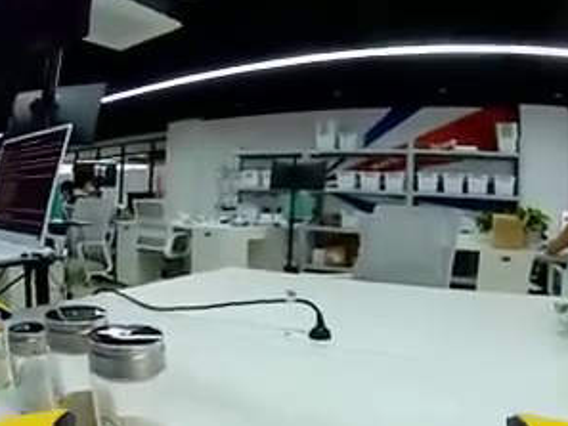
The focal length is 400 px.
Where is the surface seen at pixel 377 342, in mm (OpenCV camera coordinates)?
(152, 210, 618)

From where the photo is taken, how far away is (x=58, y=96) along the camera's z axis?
190.1 cm

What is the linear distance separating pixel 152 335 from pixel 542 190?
202.61 inches

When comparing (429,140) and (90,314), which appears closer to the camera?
(90,314)

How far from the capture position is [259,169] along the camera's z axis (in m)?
5.603

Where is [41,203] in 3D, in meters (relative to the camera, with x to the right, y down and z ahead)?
(-0.468, -0.025, 0.679)

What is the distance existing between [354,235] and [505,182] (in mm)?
2100

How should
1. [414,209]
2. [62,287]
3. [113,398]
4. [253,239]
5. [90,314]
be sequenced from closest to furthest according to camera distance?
[113,398]
[90,314]
[414,209]
[62,287]
[253,239]

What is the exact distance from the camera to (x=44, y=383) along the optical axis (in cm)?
31.0

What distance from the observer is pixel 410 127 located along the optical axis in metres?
5.083

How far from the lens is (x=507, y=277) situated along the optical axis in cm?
254.5

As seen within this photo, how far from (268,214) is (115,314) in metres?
4.660

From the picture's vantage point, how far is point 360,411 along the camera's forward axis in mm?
381

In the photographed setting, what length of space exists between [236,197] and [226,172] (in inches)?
18.43

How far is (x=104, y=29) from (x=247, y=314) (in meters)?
3.236

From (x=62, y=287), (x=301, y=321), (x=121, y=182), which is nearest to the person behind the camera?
(x=301, y=321)

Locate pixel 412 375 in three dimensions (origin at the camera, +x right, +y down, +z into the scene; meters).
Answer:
(0.166, 0.210, 0.476)

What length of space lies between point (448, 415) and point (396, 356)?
193mm

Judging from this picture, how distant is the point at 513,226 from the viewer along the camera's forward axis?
8.581 ft

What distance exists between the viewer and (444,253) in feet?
4.847

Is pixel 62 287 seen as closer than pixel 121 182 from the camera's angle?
Yes

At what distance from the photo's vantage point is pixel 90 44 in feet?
11.736

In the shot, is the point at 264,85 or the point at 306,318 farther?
the point at 264,85
